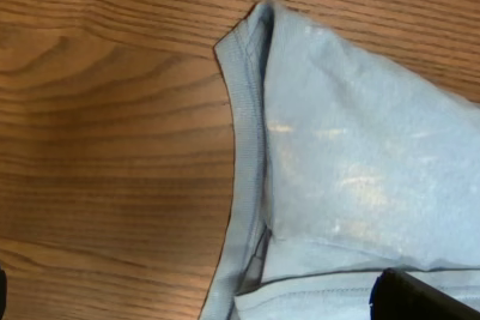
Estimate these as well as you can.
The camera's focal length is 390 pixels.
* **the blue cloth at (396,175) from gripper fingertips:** 0.169 metres
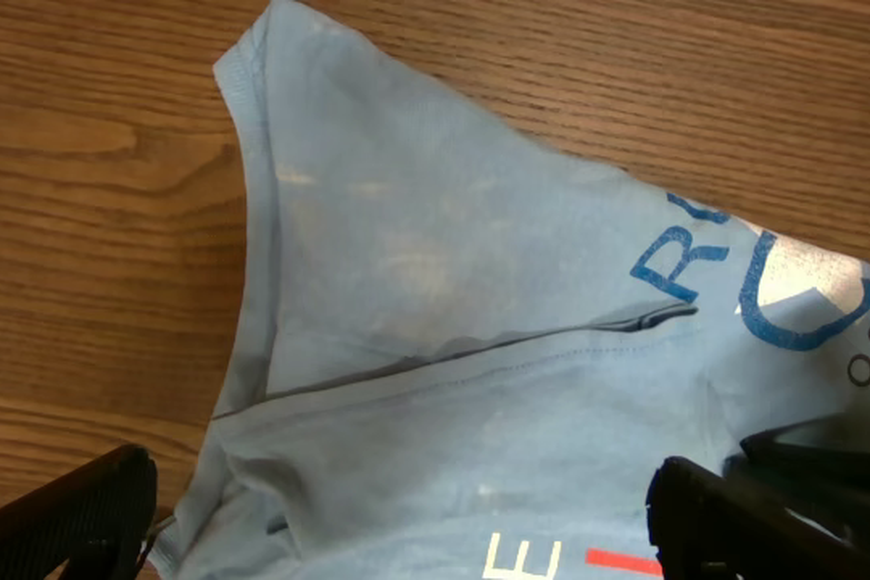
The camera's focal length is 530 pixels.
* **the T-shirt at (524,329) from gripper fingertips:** 0.133 metres
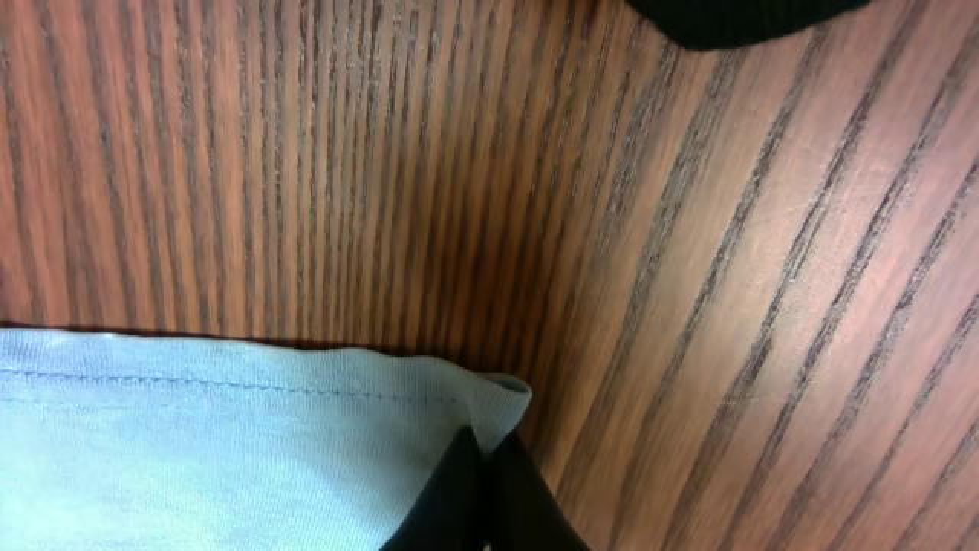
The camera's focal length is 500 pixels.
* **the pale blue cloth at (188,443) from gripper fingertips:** 0.062 metres
